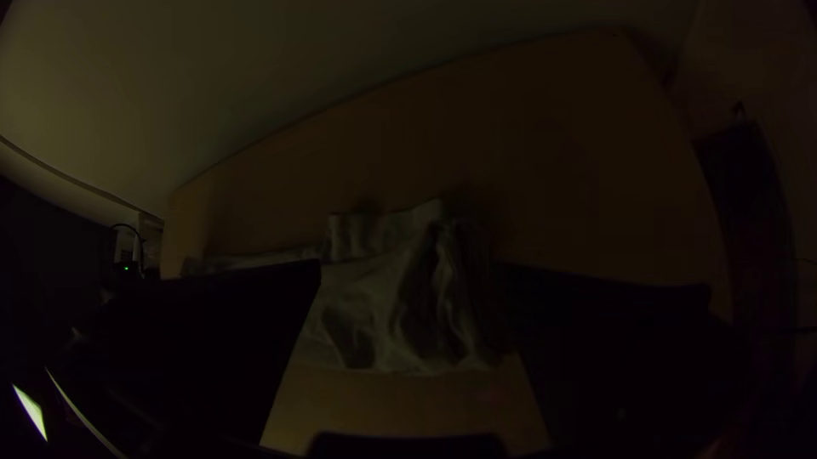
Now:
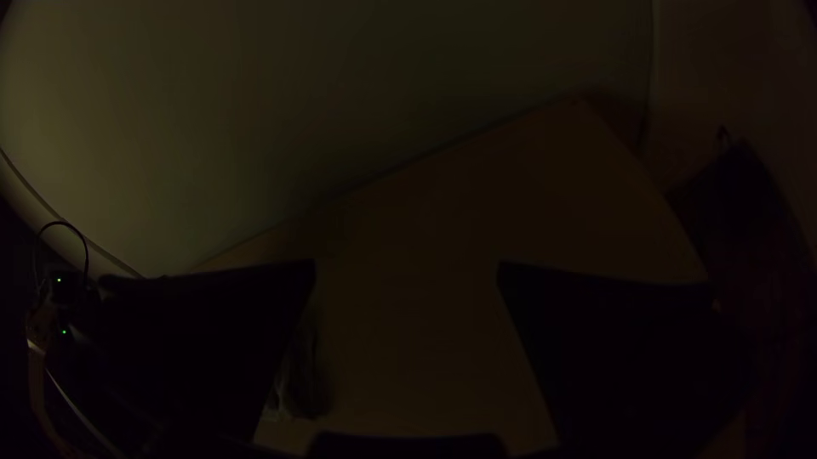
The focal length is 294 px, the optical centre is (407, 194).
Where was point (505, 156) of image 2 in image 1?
[539, 75]
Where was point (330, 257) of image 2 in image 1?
[330, 171]
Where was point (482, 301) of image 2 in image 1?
[506, 237]
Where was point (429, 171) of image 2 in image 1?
[449, 79]
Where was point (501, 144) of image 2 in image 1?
[534, 60]
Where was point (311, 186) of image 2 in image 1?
[308, 90]
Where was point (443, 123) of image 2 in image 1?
[469, 28]
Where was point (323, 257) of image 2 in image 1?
[322, 170]
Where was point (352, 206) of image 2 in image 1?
[356, 113]
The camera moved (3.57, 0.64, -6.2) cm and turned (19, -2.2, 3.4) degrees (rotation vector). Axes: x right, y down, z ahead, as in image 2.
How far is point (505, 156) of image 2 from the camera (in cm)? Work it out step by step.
In image 1: (539, 75)
Lens distortion: too large to triangulate
Depth by eye ~ 45.1 cm
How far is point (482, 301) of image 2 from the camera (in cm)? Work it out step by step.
In image 1: (506, 237)
Lens distortion: too large to triangulate
Depth by eye ~ 34.0 cm
